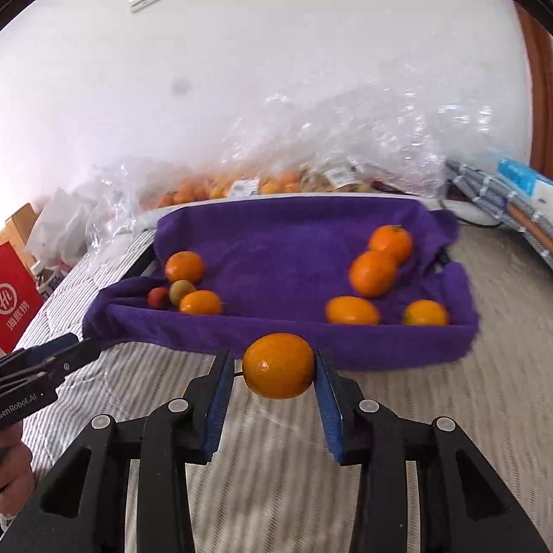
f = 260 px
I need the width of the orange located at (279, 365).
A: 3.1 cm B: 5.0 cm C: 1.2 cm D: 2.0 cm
A

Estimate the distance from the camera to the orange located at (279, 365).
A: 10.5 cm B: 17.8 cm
A

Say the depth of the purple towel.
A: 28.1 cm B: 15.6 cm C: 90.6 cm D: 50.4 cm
A

